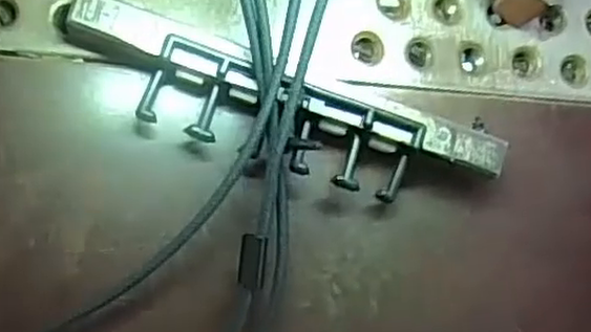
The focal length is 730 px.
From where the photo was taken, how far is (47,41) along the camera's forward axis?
0.287 metres

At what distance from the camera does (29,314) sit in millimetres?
272

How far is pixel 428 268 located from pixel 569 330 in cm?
7.1

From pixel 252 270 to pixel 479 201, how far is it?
0.107 meters

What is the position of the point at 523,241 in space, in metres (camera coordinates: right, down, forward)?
(0.098, 0.033, 0.321)

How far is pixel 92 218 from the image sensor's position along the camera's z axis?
281 millimetres

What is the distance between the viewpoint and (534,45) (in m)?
0.337

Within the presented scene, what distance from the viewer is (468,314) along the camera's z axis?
1.024ft

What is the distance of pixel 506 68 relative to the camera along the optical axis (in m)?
0.332

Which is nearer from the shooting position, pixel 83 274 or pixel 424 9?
pixel 83 274

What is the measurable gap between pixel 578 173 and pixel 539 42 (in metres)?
0.061

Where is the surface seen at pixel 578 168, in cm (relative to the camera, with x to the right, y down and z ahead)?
(12.6, 0.2, 33.3)

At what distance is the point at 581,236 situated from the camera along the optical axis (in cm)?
32.9

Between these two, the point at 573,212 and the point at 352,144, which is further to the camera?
the point at 573,212

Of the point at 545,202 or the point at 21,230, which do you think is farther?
the point at 545,202

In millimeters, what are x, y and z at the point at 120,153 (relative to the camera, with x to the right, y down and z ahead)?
(-70, -5, 289)

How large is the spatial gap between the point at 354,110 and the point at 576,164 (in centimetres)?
11.2

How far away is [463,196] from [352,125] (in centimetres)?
6.3

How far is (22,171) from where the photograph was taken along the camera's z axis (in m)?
0.278

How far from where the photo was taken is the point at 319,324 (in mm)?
296

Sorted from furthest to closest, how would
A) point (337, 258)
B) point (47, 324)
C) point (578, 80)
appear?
point (578, 80) → point (337, 258) → point (47, 324)

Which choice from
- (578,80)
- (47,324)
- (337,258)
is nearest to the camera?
(47,324)

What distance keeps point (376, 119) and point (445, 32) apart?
0.064 m
